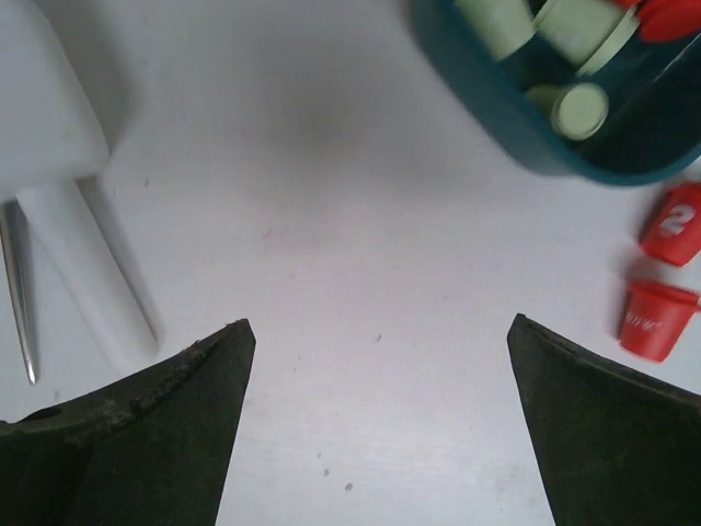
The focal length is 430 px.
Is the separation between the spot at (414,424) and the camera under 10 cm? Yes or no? no
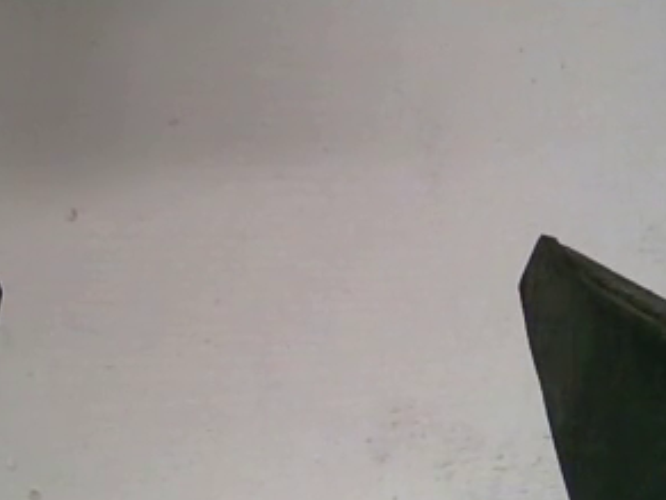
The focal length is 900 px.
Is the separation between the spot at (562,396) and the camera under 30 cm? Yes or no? yes
